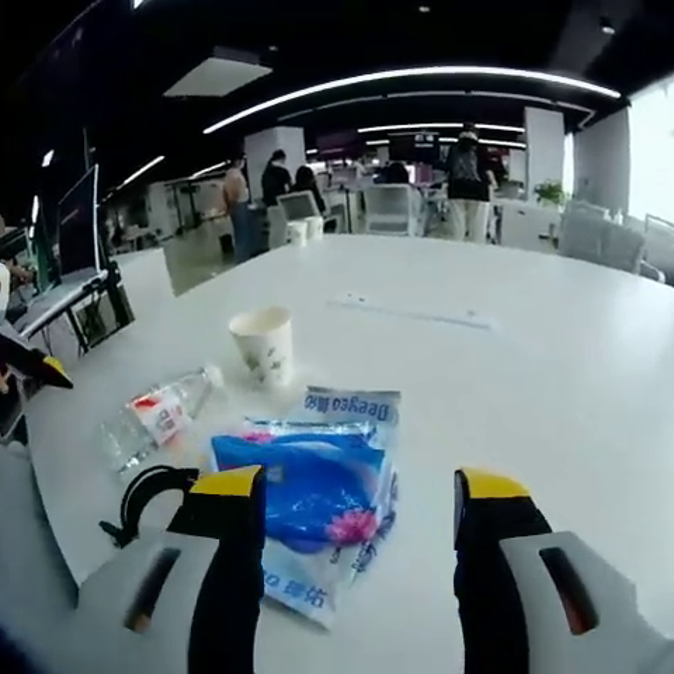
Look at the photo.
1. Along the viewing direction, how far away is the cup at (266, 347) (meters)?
From the lens, the cup at (266, 347) is about 0.30 m away.
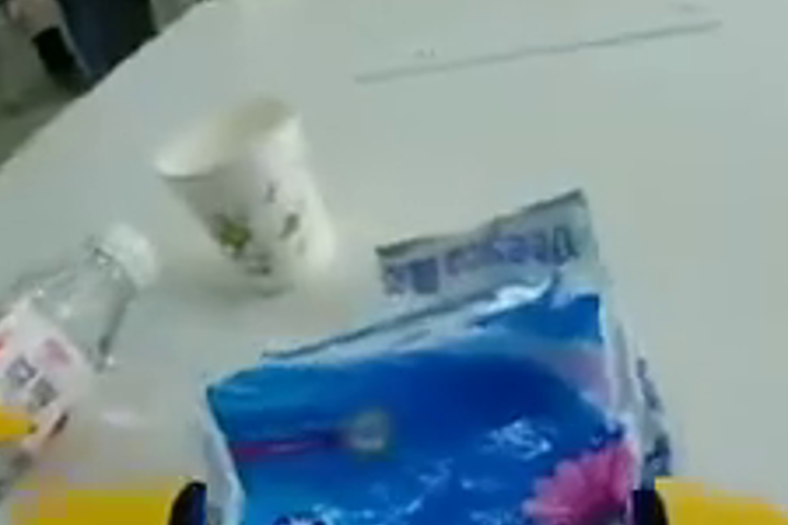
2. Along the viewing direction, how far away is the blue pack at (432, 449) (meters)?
From the lens, the blue pack at (432, 449) is about 0.22 m away.
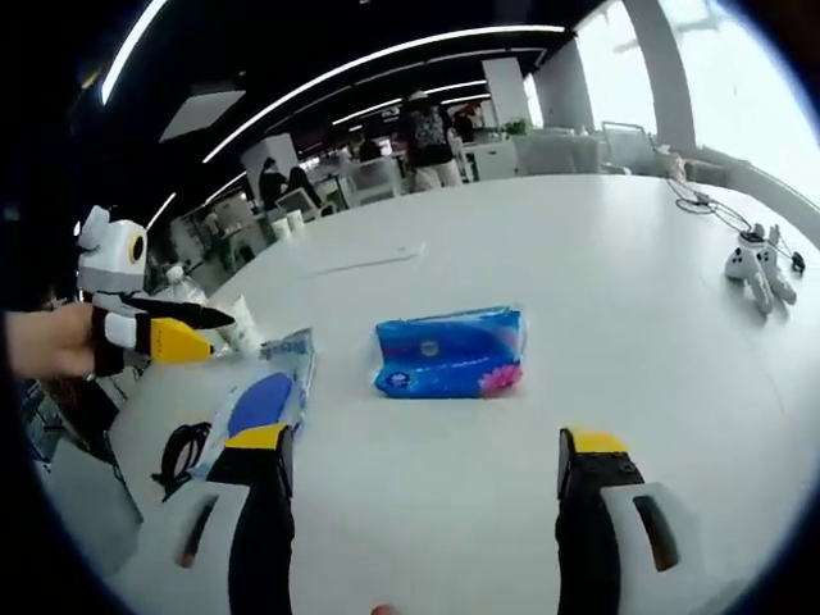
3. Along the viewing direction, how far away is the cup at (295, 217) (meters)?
From the lens, the cup at (295, 217) is about 1.02 m away.
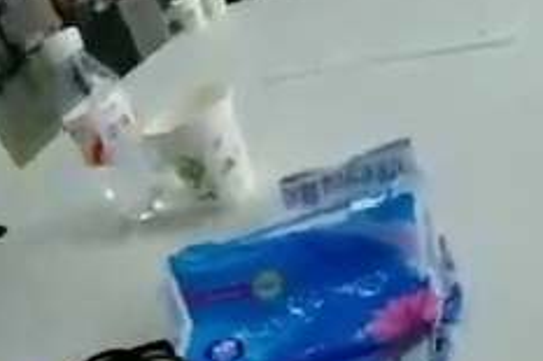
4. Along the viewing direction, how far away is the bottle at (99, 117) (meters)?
From the lens, the bottle at (99, 117) is about 0.36 m away.
